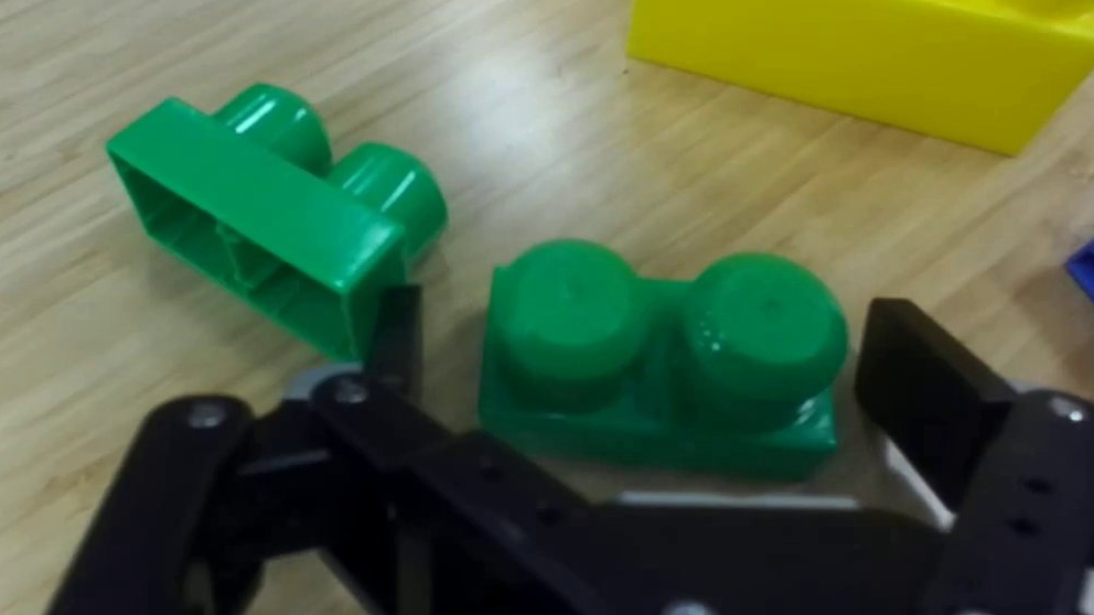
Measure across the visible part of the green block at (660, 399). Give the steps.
Physical span ≈ 3.3 cm
Opposite edges: (654, 467), (672, 280)
Span in the image = √((672 - 654)² + (467 - 280)²) = 188 px
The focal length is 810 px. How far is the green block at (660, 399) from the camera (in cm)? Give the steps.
Distance = focal length × physical span / span in the image = 810 × 3.3 / 188 = 14.2 cm
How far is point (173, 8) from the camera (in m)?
0.223
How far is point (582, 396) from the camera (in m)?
0.130
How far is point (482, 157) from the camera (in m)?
0.191
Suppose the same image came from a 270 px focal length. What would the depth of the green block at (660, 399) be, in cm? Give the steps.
Distance = focal length × physical span / span in the image = 270 × 3.3 / 188 = 4.7 cm
